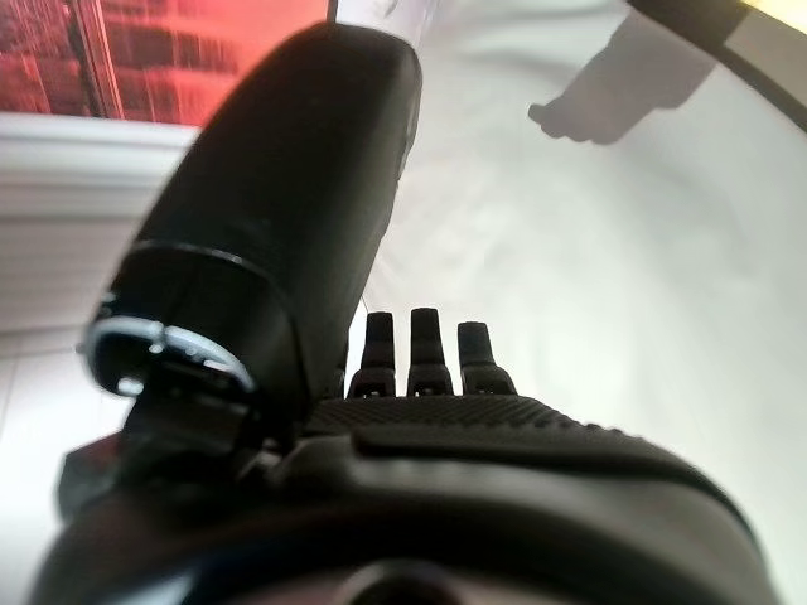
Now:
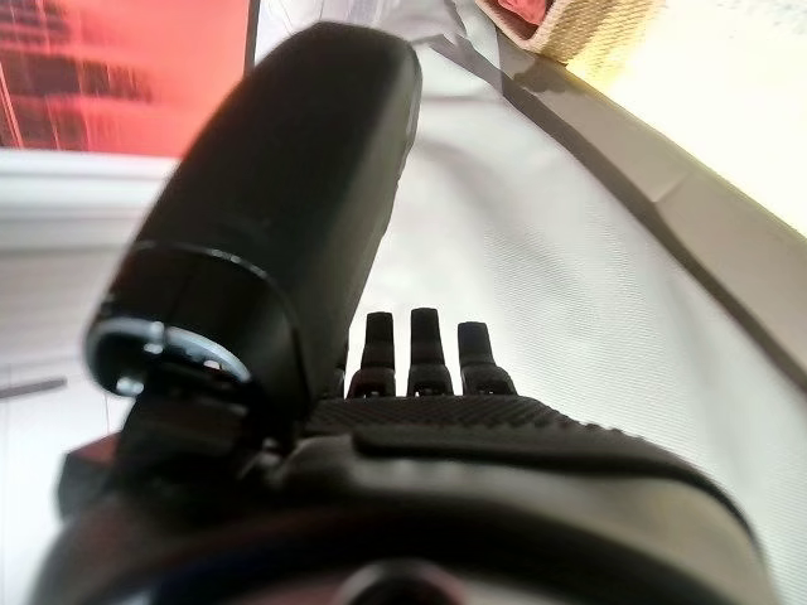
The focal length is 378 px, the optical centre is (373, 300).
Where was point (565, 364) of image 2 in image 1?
[717, 311]
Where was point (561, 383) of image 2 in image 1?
[711, 333]
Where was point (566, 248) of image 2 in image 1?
[720, 177]
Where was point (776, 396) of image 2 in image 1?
out of view
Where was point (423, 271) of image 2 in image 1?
[527, 210]
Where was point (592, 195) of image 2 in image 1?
[753, 117]
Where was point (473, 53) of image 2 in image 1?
out of view
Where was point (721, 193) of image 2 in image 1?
out of view
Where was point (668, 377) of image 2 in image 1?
out of view
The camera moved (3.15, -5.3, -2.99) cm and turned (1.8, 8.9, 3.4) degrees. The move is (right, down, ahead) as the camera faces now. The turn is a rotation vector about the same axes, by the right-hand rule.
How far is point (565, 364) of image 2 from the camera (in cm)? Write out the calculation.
Match in image 1: (717, 311)
Lens distortion: small
With the camera's turn undone = (717, 311) rotated by (-1.8, -8.9, -3.4) degrees = (623, 304)
Shift in y = 304 - 364 = -60 px
Pixels from centre = 304 - 300 = 4 px
Depth = (focal length × move down - pixels from centre × move ahead) / shift = (378 × (-5.3) - 4 × (-2.99)) / (-60) = (-2003.4 - (-11.96)) / (-60) = -1991.44 / (-60) = 33.2 cm
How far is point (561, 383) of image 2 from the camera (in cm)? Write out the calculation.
Match in image 1: (711, 333)
Lens distortion: small
With the camera's turn undone = (711, 333) rotated by (-1.8, -8.9, -3.4) degrees = (620, 324)
Shift in x = 620 - 561 = 59 px
Pixels from centre = 620 - 373 = 247 px
Depth = (focal length × move right - pixels from centre × move ahead) / shift = (378 × 3.15 - 247 × (-2.99)) / 59 = (1190.7 - (-738.53)) / 59 = 1929.23 / 59 = 32.7 cm
